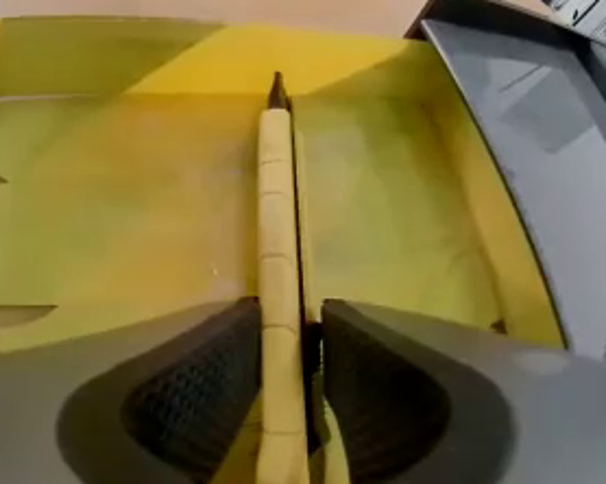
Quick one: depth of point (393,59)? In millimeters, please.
Maybe 141 millimeters.
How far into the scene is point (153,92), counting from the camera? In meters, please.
It's roughly 0.131 meters from the lens.
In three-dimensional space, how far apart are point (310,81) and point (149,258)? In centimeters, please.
Estimated: 10.8 centimeters.
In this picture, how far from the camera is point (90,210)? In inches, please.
The camera is 4.6 inches from point (90,210).
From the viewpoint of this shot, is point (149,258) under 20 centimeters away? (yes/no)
Yes.
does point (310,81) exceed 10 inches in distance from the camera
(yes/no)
No.
